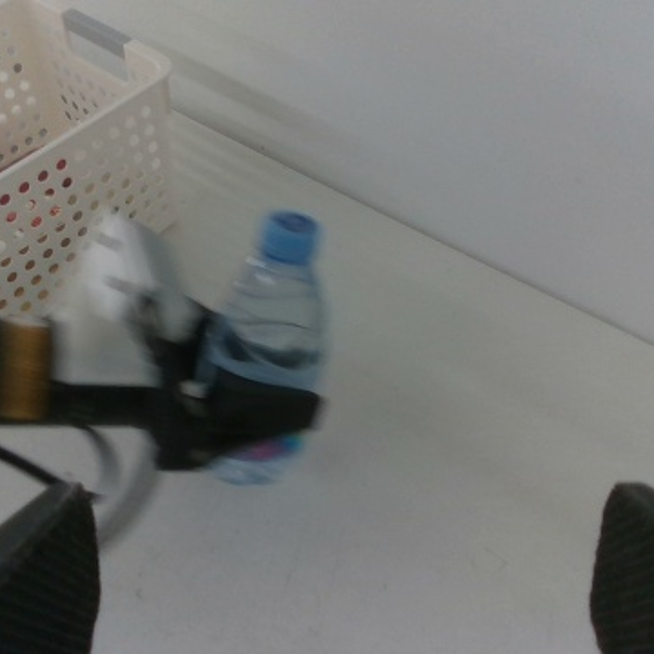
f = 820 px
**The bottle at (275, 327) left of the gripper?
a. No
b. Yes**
b

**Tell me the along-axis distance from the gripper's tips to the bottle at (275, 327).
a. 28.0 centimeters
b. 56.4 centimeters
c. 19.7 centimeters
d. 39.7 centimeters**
a

